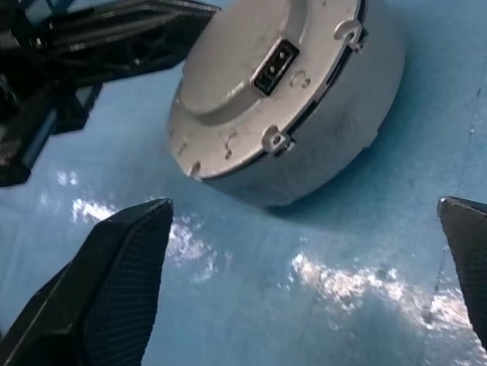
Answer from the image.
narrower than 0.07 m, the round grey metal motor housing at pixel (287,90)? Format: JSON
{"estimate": false}

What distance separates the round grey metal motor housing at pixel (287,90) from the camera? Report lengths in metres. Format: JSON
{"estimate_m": 0.124}

